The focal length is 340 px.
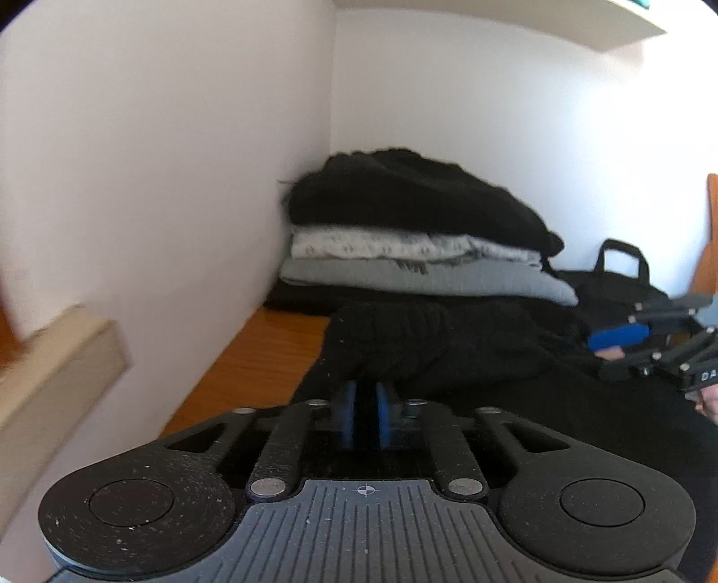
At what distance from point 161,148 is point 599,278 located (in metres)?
0.74

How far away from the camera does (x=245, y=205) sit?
0.34 m

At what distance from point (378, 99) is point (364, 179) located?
26.0 cm

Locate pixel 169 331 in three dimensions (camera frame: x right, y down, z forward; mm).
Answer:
(-170, 21, 255)

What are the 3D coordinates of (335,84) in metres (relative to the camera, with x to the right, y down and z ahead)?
(-0.057, -0.405, 0.519)

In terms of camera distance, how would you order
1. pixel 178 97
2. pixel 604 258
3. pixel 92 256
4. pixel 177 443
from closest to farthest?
pixel 177 443 < pixel 92 256 < pixel 178 97 < pixel 604 258

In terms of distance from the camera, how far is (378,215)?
1.321 feet

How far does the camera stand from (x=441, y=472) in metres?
0.07

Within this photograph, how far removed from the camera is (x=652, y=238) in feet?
1.77

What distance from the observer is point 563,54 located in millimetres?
423

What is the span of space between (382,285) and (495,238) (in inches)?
5.96

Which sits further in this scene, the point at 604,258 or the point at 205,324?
the point at 604,258

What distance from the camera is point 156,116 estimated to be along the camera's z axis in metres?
0.19

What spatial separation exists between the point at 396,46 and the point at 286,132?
1.009ft

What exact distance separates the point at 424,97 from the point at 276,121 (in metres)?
0.30

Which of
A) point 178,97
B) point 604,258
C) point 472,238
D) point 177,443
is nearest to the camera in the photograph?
point 177,443

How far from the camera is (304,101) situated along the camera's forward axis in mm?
419

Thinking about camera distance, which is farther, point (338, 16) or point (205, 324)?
point (338, 16)

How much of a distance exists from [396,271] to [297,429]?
31.9cm

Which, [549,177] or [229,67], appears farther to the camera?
[549,177]

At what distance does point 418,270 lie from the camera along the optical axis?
385 mm

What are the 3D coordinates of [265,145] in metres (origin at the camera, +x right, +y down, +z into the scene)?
(-0.120, -0.190, 0.354)

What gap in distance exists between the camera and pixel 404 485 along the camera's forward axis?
6.2 centimetres
